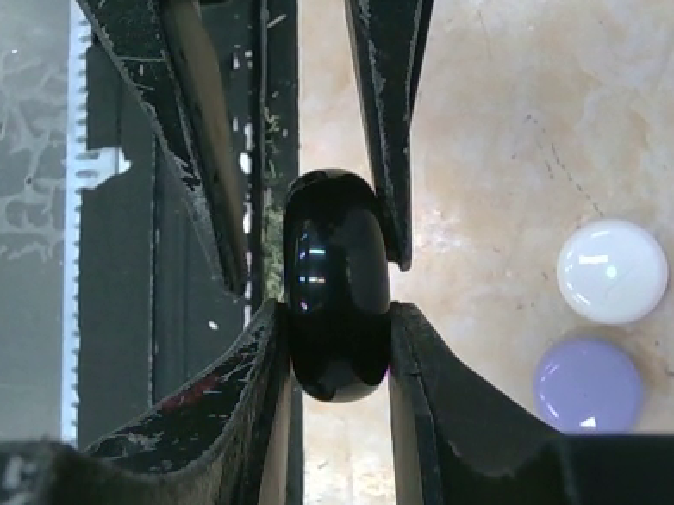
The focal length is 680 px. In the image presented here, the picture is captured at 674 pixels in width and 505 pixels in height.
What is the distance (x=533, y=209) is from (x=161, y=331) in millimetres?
224

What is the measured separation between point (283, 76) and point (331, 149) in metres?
0.053

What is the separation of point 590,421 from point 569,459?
29.2 centimetres

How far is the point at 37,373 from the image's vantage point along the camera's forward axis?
434 mm

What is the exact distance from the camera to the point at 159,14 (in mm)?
120

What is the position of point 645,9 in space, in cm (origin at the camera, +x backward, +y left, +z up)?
(-31.8, -15.1, 11.9)

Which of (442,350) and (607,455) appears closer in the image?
(607,455)

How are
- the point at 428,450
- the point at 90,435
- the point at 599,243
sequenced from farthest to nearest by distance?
the point at 90,435
the point at 599,243
the point at 428,450

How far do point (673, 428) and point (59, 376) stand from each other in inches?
13.75

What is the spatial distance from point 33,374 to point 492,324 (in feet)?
0.944

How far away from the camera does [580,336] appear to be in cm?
32.6

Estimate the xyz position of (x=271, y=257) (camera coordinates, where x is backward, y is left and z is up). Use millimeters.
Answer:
(-387, 37, -3)

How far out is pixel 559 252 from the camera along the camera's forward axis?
1.085 ft

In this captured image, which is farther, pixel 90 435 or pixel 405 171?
pixel 90 435

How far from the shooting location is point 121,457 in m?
0.071

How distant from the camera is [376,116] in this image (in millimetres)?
131

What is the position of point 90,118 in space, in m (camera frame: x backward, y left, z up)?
(-0.424, 0.153, 0.084)

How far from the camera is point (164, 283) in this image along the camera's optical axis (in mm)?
404

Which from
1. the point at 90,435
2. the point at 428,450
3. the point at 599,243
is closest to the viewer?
the point at 428,450

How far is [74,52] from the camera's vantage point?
43.0 cm

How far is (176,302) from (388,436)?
0.475ft

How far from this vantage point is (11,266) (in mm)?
442

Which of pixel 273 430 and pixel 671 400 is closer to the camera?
pixel 273 430
